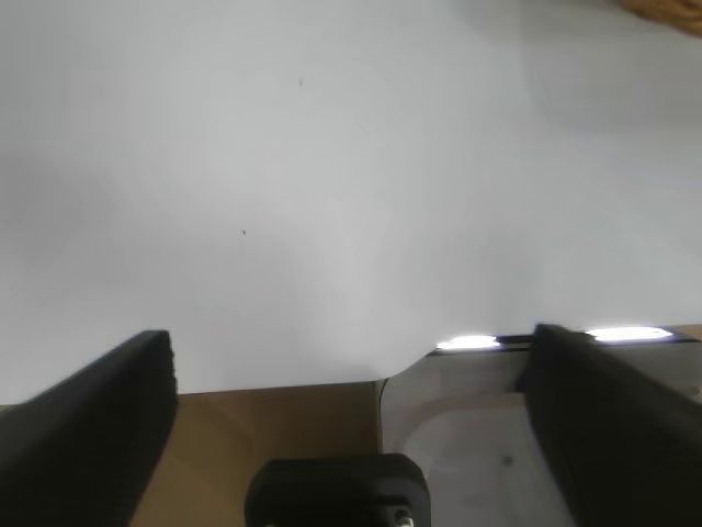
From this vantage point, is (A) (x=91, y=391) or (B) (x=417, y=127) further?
(B) (x=417, y=127)

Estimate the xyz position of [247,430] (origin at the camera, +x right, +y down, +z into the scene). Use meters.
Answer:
(-0.069, 0.113, 0.352)

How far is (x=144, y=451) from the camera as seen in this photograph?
108 millimetres

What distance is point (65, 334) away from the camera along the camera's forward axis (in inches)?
13.18

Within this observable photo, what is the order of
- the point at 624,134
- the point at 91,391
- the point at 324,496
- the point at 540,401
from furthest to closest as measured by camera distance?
the point at 624,134 > the point at 324,496 > the point at 540,401 > the point at 91,391

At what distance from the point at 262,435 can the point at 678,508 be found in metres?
0.31

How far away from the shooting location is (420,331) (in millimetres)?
342

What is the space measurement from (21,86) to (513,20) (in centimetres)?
28.5

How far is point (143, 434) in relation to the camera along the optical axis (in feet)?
0.35

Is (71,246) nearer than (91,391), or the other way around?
(91,391)

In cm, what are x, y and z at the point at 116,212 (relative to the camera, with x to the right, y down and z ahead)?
(-14.0, -2.1, 33.1)

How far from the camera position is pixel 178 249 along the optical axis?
33.3 cm

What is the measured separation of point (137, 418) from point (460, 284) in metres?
0.26

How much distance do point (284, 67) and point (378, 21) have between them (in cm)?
6.1

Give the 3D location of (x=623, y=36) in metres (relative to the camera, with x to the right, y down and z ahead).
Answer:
(0.157, -0.125, 0.338)

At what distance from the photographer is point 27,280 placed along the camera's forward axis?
0.33 meters

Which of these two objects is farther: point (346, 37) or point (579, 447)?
point (346, 37)

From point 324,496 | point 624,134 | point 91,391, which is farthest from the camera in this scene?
point 624,134

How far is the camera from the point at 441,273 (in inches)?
13.39

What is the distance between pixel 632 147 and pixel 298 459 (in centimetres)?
26.8

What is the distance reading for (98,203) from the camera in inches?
13.00

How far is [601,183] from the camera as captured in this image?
34.2 cm

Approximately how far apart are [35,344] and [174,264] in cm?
9.4
